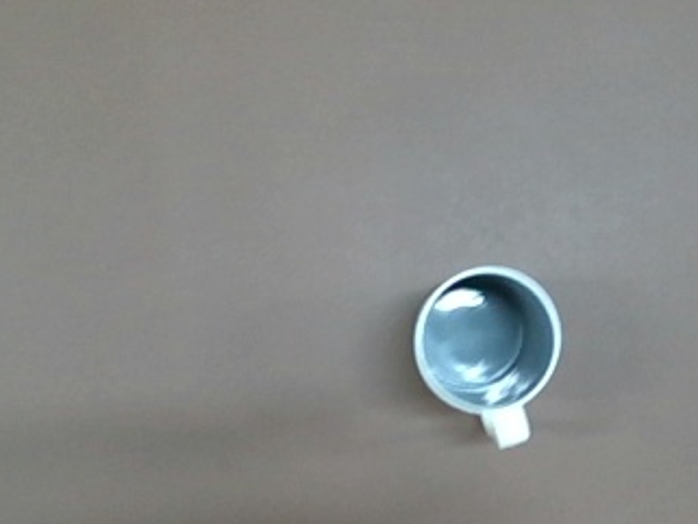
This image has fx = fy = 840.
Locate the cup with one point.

(485,340)

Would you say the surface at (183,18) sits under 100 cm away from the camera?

Yes.

